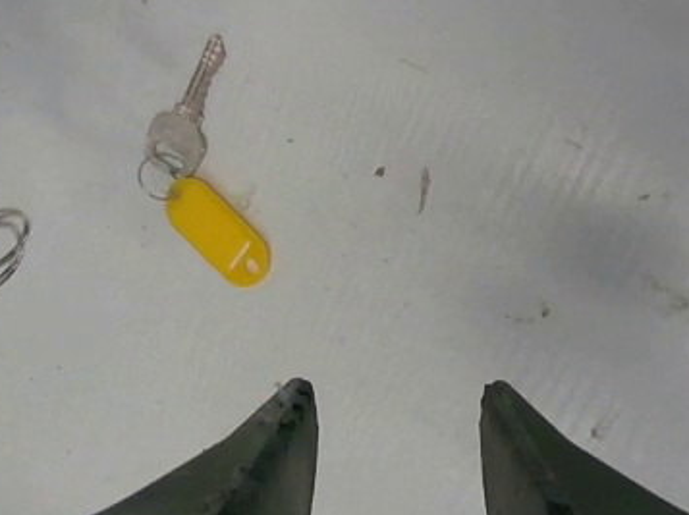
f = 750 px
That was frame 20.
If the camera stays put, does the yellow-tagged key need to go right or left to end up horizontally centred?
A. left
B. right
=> B
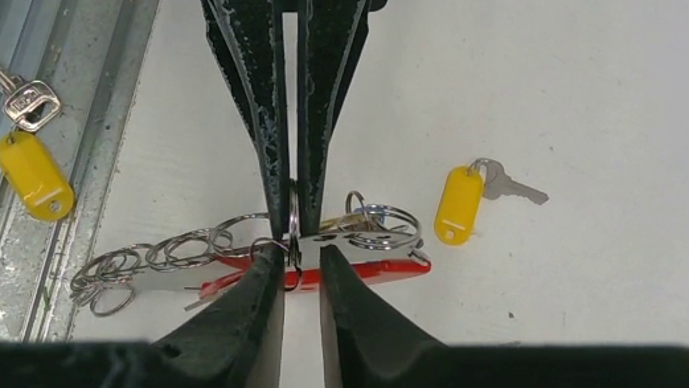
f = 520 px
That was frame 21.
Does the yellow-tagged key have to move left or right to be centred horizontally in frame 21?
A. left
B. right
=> B
